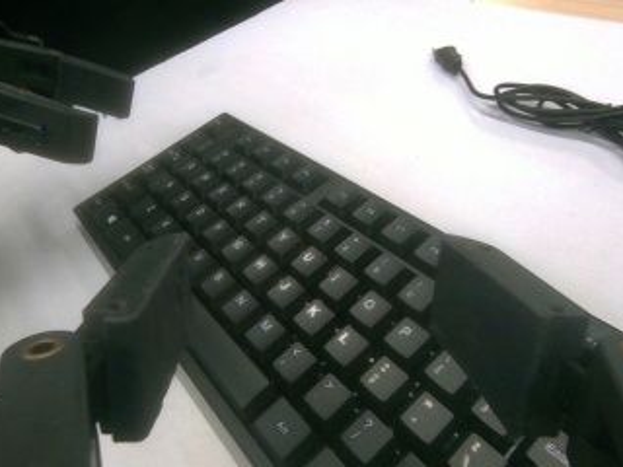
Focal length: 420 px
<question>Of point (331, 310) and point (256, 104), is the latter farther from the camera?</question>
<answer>yes</answer>
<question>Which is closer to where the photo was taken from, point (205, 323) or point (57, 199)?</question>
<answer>Point (205, 323), it seems.</answer>
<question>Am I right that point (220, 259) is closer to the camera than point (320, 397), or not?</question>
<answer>no</answer>
